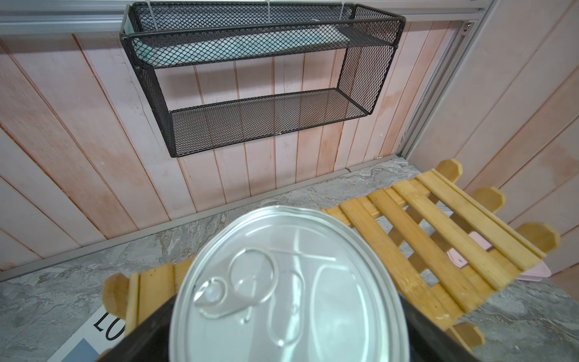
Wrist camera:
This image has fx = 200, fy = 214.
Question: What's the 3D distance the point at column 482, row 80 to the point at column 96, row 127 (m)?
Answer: 0.817 m

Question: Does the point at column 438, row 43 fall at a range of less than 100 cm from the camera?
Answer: yes

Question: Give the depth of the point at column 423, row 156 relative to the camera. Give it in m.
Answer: 0.669 m

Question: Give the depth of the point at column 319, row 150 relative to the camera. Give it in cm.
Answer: 55.4 cm

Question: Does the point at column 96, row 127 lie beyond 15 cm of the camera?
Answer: yes

